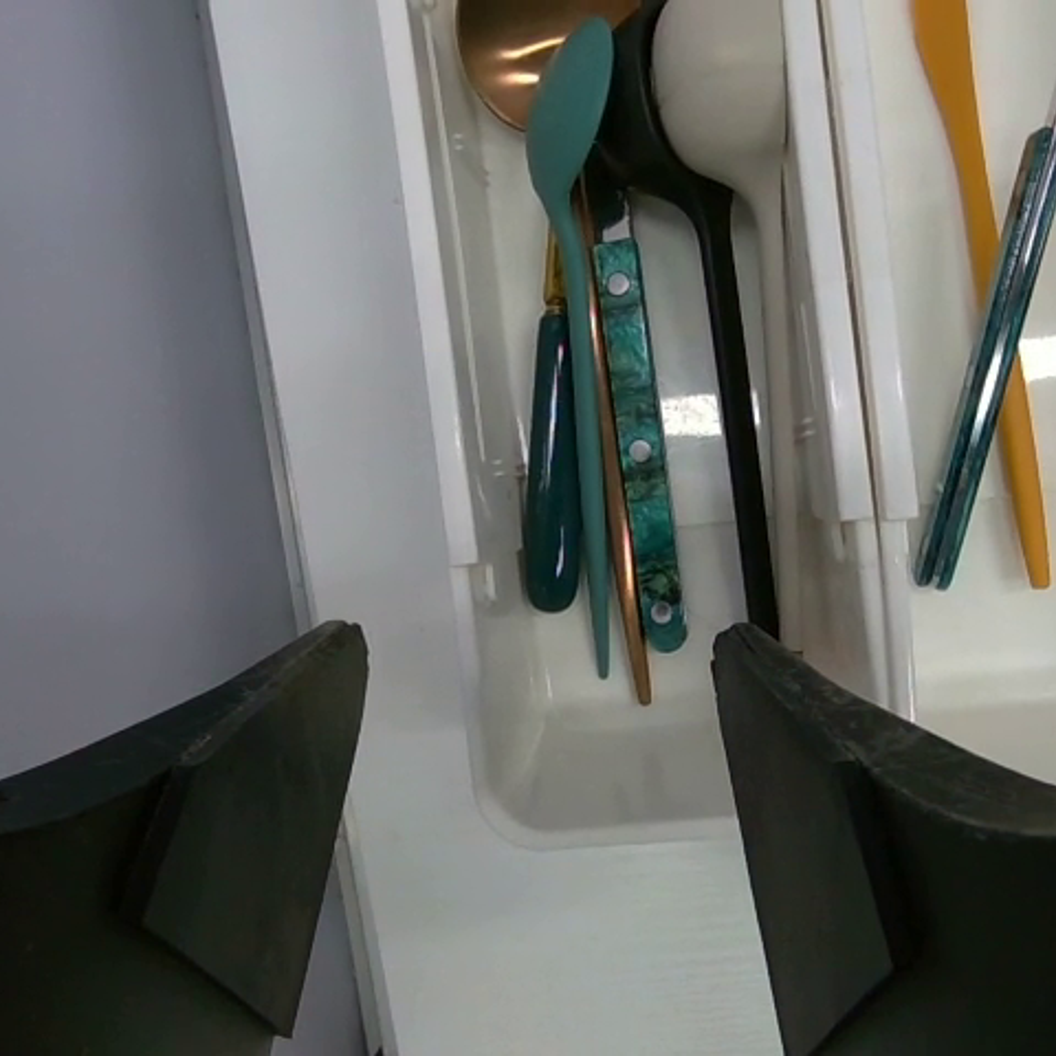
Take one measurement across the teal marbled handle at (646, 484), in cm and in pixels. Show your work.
Actual size: about 11.5 cm
Edges: (614, 242), (669, 650)
Apparent size = sqrt((669 - 614)^2 + (650 - 242)^2) = 412 px
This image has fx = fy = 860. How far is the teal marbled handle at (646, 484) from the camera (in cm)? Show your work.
Depth = focal length * actual size / apparent size = 860 * 11.5 / 412 = 24.0 cm
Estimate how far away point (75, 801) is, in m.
0.07
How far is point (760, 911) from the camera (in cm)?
11.9
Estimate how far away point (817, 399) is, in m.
0.20
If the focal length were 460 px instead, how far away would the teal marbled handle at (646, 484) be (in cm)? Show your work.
Depth = focal length * actual size / apparent size = 460 * 11.5 / 412 = 12.8 cm
